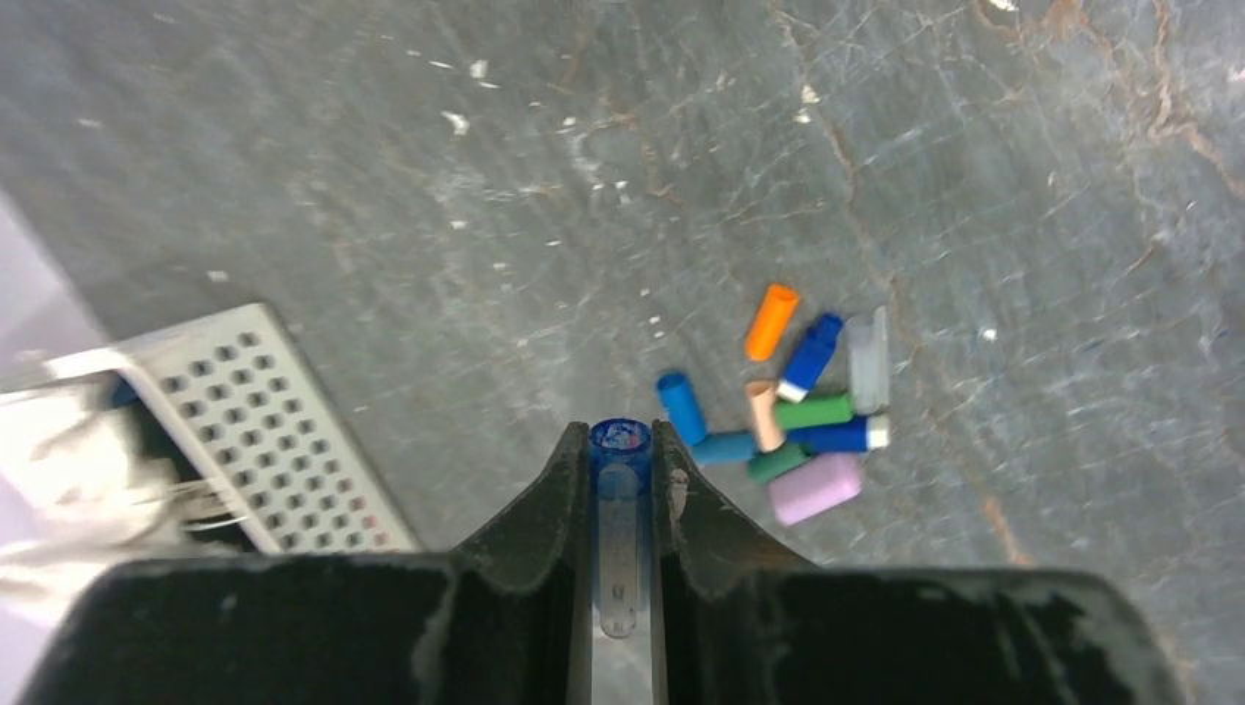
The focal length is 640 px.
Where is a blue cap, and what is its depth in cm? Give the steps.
Pixel: (676, 392)
Opposite edges: (668, 374), (696, 442)
Apparent span = √((696 − 668)² + (442 − 374)²) = 74 px
Physical span ≈ 3.5 cm
Depth = focal length × physical span ÷ apparent span = 640 × 3.5 ÷ 74 = 30.3 cm
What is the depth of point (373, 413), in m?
0.380
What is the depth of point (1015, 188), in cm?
20.9
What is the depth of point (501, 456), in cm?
36.1
